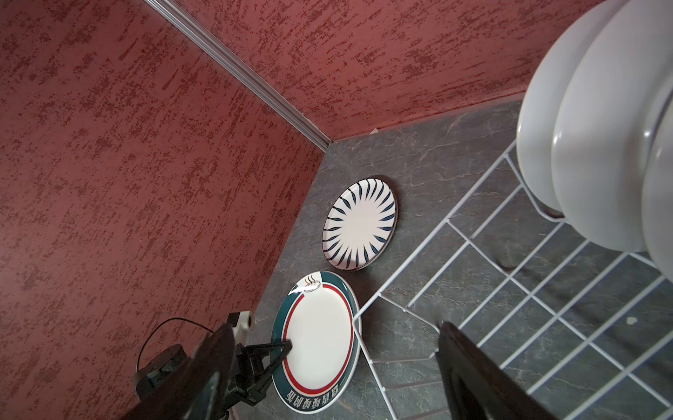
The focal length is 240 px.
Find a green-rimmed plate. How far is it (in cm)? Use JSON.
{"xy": [319, 308], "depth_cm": 44.8}
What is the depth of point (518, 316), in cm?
27.0
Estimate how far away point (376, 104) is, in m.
0.58
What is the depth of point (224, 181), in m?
0.66
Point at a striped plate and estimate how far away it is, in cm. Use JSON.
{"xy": [361, 221], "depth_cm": 51.5}
